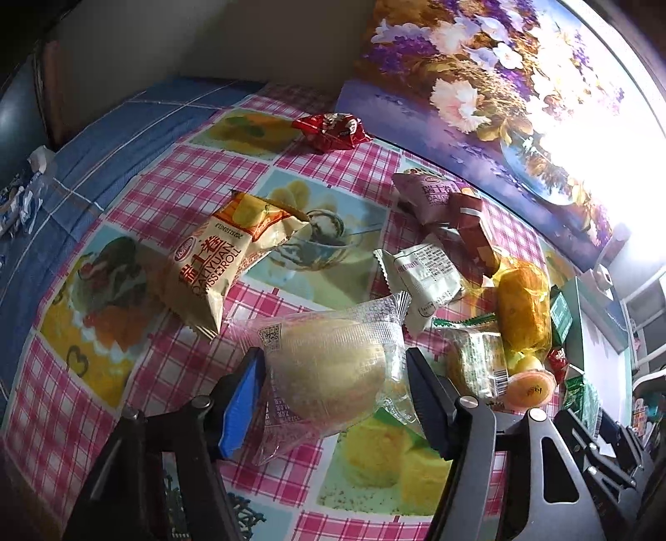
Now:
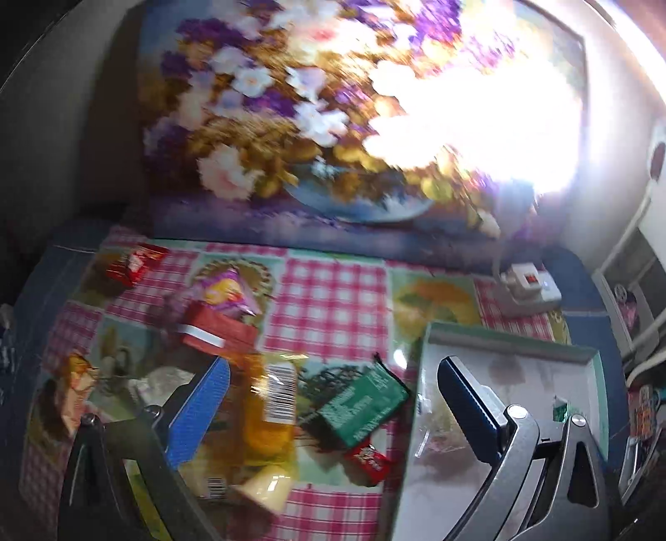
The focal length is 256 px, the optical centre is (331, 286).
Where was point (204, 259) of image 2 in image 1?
[408, 162]
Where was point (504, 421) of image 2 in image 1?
on the gripper
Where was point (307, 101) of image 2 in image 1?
[537, 97]
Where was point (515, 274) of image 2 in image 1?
[601, 270]
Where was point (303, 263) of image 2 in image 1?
[492, 205]
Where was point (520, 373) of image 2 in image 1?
[597, 337]
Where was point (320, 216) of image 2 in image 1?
[512, 175]
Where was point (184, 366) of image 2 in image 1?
[445, 251]
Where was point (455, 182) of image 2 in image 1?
[587, 196]
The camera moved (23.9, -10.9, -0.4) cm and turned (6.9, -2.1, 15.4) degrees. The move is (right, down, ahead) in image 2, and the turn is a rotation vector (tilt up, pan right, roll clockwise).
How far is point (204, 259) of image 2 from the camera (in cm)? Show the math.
Match in image 1: (408, 162)
Lens distortion: too large to triangulate
Depth by eye ≈ 31.0 cm
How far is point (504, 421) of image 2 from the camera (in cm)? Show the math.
Match in image 1: it moves with the camera, so can't triangulate
Depth by eye ≈ 5.9 cm
